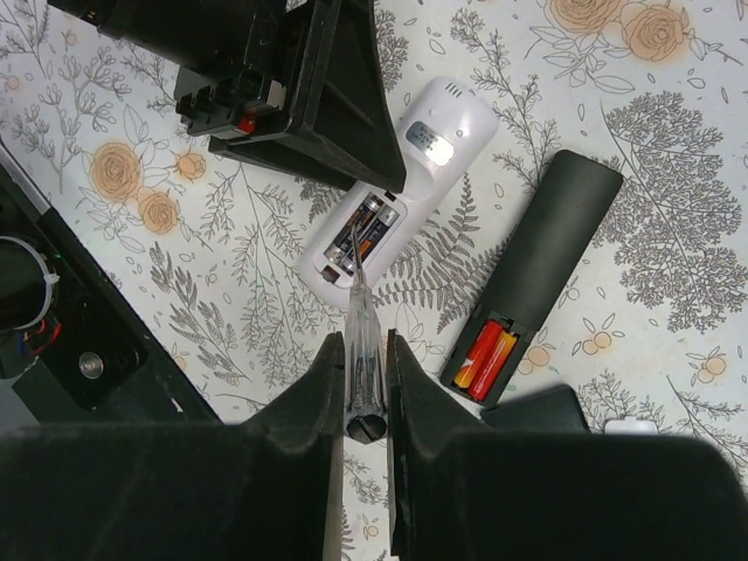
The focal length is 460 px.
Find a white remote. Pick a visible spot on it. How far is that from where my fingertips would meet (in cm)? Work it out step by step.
Where the fingertips would meet: at (370, 344), depth ≈ 14.9 cm
White remote: at (448, 125), depth ≈ 24.2 cm
Forward = object depth − fingertip depth = 24.2 − 14.9 = 9.3 cm
Right of the fingertips ≈ 4.0 cm
Down from the fingertips ≈ -10.4 cm
Total distance = √(forward² + right² + down²) = √(9.3² + 4.0² + (-10.4)²) = 14.5 cm
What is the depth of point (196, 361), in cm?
31.4
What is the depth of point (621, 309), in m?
0.257
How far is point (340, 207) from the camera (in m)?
0.264
